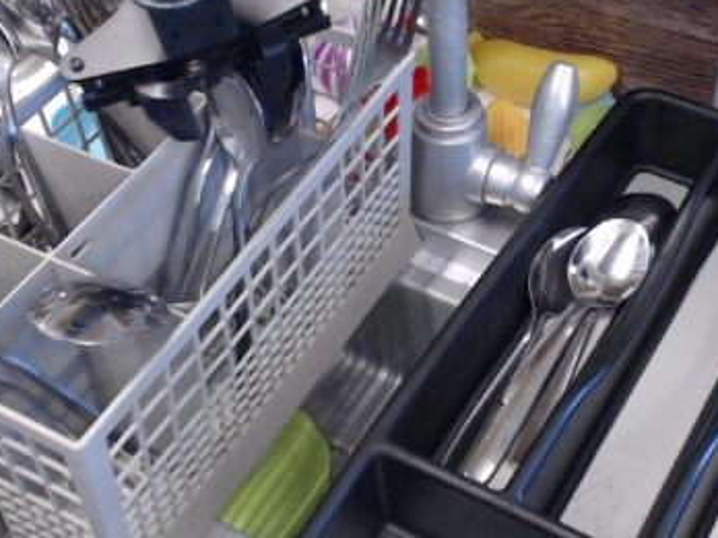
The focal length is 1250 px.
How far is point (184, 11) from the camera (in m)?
0.44
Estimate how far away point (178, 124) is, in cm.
50.4
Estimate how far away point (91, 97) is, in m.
0.48
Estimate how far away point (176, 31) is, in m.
0.45
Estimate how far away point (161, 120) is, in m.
0.49
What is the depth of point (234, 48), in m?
0.49
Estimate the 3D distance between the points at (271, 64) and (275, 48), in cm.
0.9
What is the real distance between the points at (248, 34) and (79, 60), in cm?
6.5
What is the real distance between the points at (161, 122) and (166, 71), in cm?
2.4
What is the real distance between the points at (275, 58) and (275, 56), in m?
0.001
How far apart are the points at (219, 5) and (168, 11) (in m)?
0.02
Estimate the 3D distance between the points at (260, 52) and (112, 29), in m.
0.06
